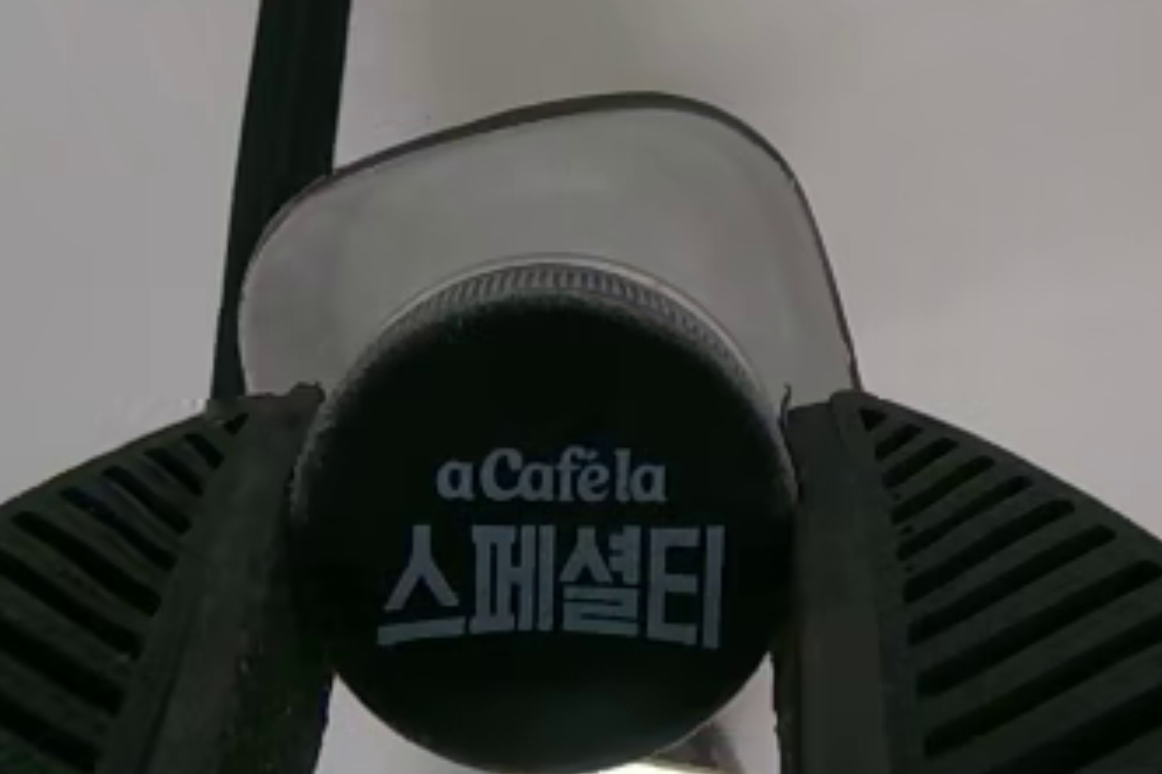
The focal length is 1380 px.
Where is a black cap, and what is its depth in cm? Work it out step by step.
Pixel: (540, 502)
Endpoints: (295, 518), (789, 518)
Span in the image = 789 - 295 = 494 px
Physical span ≈ 3.7 cm
Distance from the camera = focal length · physical span / span in the image = 1380 · 3.7 / 494 = 10.3 cm
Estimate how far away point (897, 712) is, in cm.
8.0
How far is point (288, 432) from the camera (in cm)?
11.5
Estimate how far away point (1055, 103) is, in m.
0.303
